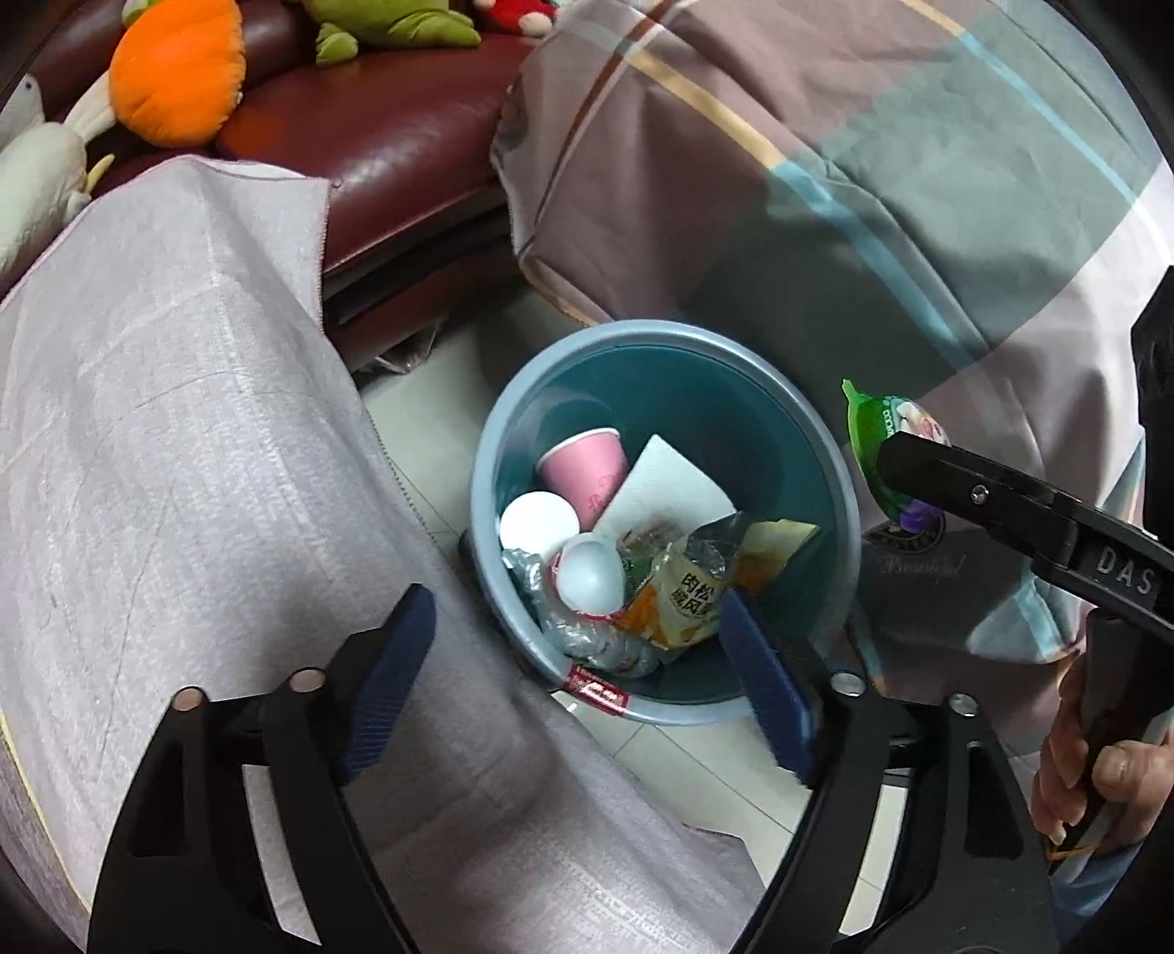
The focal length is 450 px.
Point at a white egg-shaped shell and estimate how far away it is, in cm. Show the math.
Pixel: (591, 573)
Edges: (590, 533), (590, 616)
Size in pixels = 616 − 533 = 83 px
True size ≈ 5.0 cm
Distance from the camera = focal length × true size ÷ size in pixels = 450 × 5.0 ÷ 83 = 27.1 cm
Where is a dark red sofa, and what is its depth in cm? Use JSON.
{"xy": [382, 140], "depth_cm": 34.2}
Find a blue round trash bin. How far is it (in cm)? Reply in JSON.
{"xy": [844, 507], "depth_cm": 24.7}
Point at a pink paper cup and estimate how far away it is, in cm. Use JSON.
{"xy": [588, 470], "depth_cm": 32.2}
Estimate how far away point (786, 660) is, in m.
0.08
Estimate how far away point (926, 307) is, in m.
0.17
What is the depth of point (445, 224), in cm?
43.9
